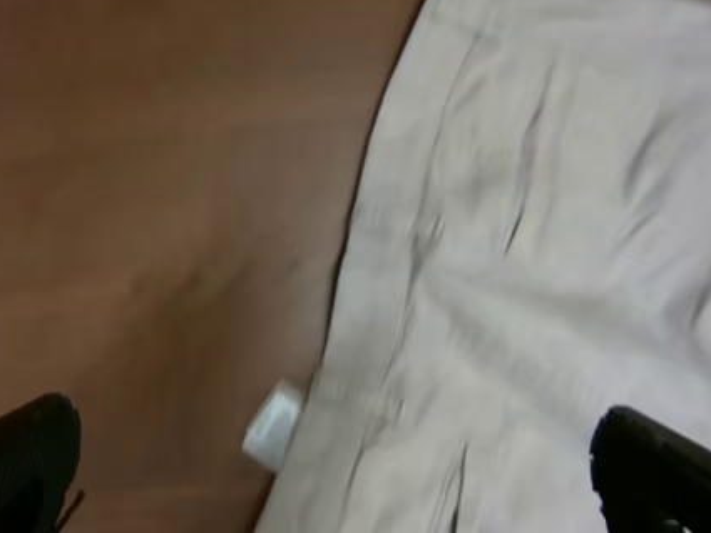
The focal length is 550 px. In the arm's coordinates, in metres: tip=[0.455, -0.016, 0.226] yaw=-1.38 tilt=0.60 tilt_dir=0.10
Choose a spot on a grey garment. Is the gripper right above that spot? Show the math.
Grey garment: at (611, 256)
Spot straight below the gripper: (313, 346)
Gap right in the picture ≈ 0.187 m
Gap up in the picture ≈ 0.057 m
Picture right, in the arm's axes = (cos(yaw), sin(yaw)) = (cos(-1.38), sin(-1.38)) = (0.190, -0.982)
Picture up, in the arm's axes = (-sin(yaw), cos(yaw)) = (0.982, 0.190)
Move = gap right × picture right + gap up × picture up = 0.187 × (0.190, -0.982) + 0.057 × (0.982, 0.190) = (0.092, -0.173) m
Target = tip + move = (0.455, -0.016) + (0.092, -0.173) = (0.547, -0.189) m
Distance to move = √(0.092² + (-0.173)²) = 0.196 m
Lined up (within 0.02 m)? 0.196 ≥ 0.02, so no
